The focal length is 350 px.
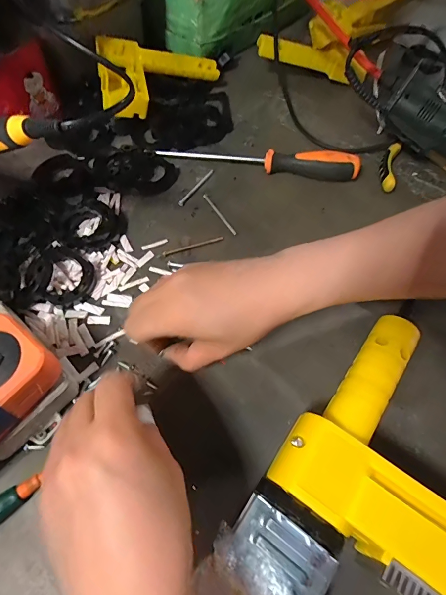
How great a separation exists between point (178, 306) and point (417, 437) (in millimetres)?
209

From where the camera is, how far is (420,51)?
0.51 m

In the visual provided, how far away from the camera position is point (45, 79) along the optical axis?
16.21 inches

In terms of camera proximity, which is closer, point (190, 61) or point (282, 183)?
point (282, 183)

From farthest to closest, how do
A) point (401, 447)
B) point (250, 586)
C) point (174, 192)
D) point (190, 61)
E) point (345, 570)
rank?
point (190, 61)
point (174, 192)
point (401, 447)
point (345, 570)
point (250, 586)

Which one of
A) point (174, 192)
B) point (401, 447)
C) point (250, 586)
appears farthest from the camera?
point (174, 192)

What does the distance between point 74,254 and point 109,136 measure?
184 mm

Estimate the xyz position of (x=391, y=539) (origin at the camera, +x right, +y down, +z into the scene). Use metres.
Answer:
(0.094, 0.135, 0.197)

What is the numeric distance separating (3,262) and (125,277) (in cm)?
10.5

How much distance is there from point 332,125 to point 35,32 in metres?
0.36

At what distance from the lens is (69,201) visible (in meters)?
0.39

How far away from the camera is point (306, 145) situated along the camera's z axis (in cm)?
42.4

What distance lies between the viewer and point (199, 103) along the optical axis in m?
0.46

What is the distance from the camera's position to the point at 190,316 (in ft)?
0.74

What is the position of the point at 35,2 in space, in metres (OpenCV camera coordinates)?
(-0.201, -0.317, 0.378)

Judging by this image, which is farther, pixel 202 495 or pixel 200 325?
pixel 202 495

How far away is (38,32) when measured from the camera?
1.267 ft

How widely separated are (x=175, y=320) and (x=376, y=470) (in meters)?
0.15

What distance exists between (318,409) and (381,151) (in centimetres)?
32.0

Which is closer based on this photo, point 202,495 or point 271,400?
point 202,495

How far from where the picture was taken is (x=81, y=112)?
0.47 metres

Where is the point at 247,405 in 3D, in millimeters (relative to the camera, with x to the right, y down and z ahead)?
(19, 86, 279)

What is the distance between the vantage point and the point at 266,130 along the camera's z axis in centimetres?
44.1
